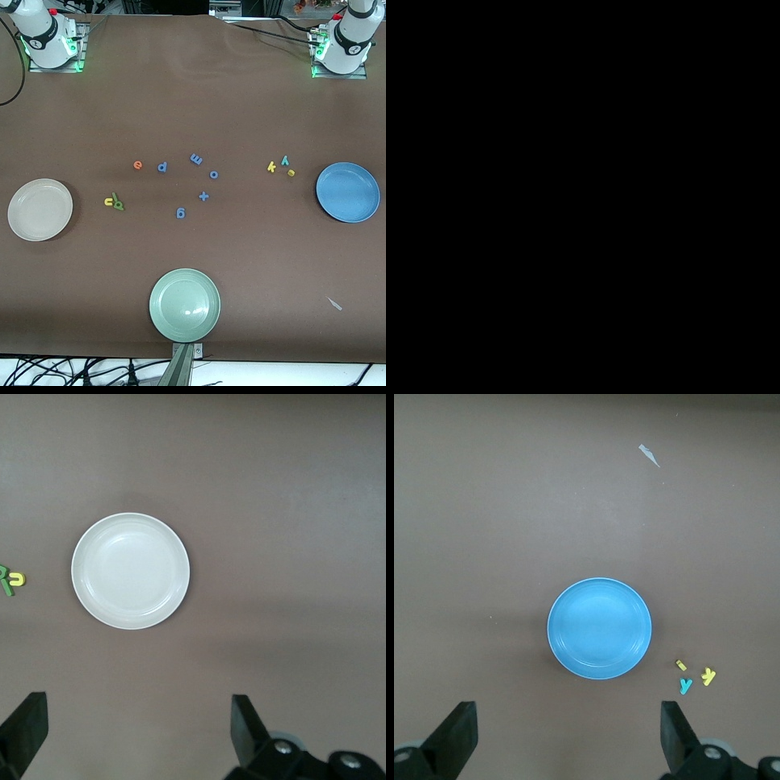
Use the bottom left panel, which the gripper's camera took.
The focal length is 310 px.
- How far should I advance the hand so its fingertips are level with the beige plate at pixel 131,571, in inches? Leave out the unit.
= 15.3
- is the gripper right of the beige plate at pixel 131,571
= yep
